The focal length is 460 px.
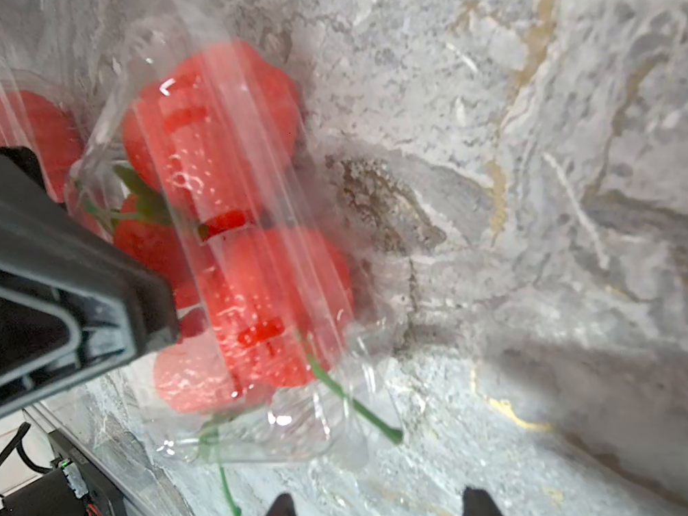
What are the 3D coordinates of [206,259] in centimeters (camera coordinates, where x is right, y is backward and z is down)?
(-3.3, -11.7, 0.0)

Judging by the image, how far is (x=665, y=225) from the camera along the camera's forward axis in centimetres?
7.4

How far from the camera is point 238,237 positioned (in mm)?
113

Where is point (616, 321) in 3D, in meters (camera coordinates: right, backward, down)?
(0.053, -0.084, 0.011)

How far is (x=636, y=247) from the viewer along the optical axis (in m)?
0.078

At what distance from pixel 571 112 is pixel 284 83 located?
0.246 ft

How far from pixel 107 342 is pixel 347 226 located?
2.48 inches

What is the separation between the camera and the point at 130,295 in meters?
0.104

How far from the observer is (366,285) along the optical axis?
13.1 cm

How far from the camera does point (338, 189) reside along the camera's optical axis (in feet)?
0.422

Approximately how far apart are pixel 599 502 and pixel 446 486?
0.144 feet

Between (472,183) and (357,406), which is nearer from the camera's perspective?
(472,183)

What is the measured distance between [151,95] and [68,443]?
51.0cm

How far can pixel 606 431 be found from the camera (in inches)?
3.59

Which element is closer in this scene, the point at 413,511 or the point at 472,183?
the point at 472,183

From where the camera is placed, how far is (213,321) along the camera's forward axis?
0.118 metres

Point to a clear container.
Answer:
(296,429)
